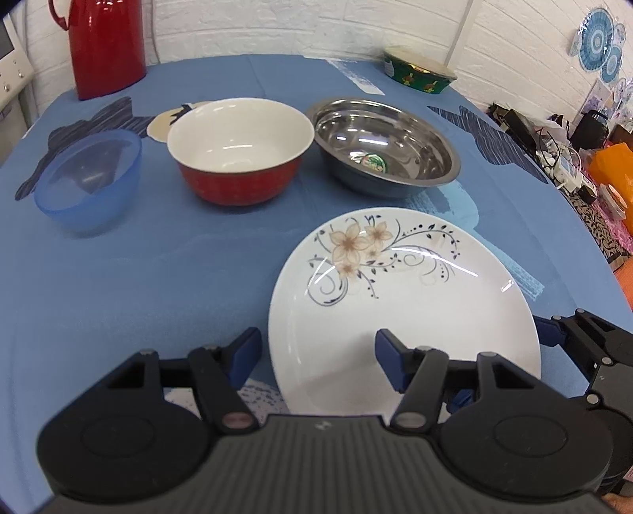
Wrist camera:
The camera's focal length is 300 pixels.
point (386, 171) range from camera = 26.7cm.
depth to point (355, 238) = 19.3cm.
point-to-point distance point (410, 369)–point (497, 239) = 22.0cm.
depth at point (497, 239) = 25.9cm.
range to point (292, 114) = 21.6cm.
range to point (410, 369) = 10.1cm.
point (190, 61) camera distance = 40.7cm.
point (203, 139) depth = 20.9cm.
